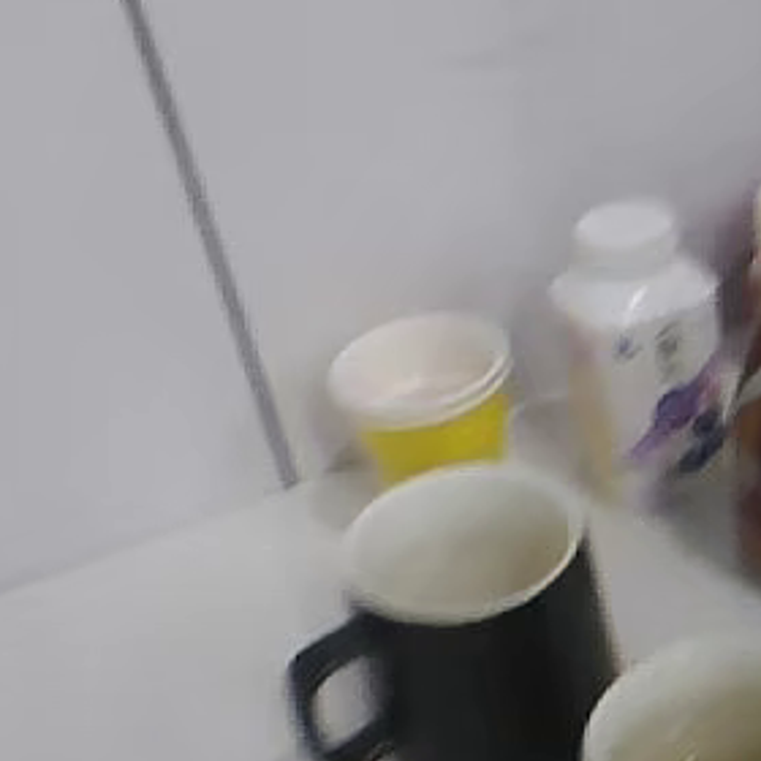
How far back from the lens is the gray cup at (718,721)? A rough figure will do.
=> Estimated at 40 cm.
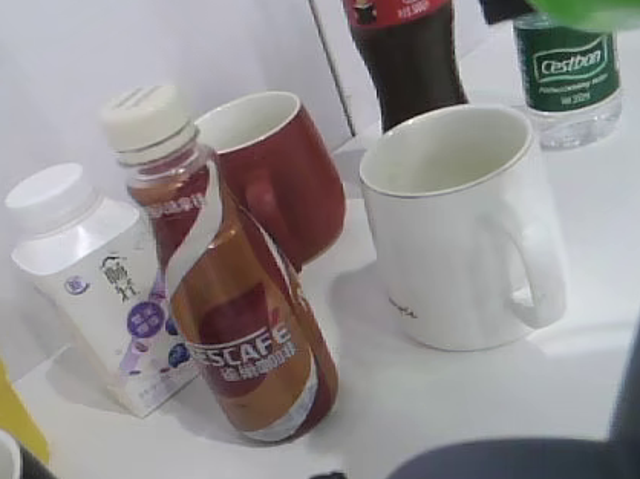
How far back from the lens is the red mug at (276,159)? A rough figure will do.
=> Estimated at 43 cm.
